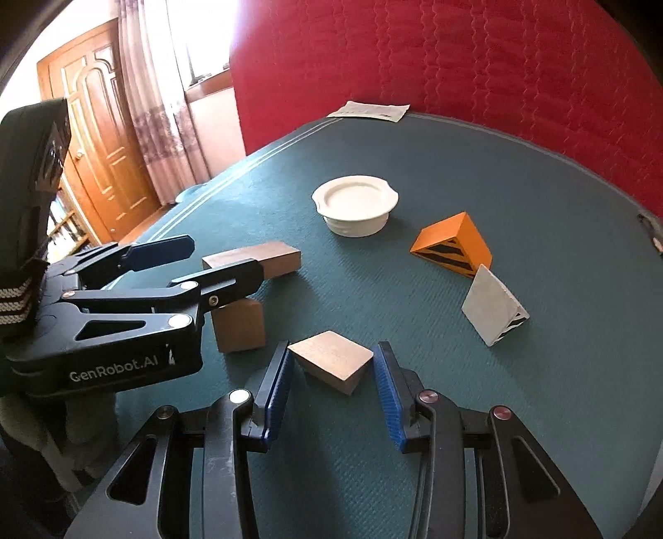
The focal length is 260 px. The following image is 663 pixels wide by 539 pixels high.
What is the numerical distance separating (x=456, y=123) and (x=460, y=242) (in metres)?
0.376

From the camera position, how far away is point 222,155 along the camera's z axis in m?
1.437

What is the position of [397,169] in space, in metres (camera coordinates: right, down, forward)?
(0.072, -0.122, 0.257)

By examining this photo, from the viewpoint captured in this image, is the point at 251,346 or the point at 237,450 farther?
the point at 251,346

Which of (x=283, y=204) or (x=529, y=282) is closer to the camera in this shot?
(x=529, y=282)

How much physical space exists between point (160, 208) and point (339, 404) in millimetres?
2378

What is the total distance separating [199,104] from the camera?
1.203m

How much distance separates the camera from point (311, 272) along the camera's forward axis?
17.4 cm

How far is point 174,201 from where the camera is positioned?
1.737m

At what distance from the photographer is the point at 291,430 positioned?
0.108 meters

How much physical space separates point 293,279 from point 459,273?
0.369 ft

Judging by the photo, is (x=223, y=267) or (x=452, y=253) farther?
(x=452, y=253)

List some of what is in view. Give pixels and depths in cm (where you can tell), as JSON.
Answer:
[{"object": "tan wedge block", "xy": [331, 358], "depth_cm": 11.0}, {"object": "brown door", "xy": [99, 145]}]

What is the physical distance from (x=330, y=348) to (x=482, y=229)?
15.9cm

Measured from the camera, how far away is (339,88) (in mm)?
476

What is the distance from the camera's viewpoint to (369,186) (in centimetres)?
19.9

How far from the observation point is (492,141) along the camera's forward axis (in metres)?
0.309

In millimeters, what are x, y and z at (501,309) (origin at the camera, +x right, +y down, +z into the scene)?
(82, 14, 103)
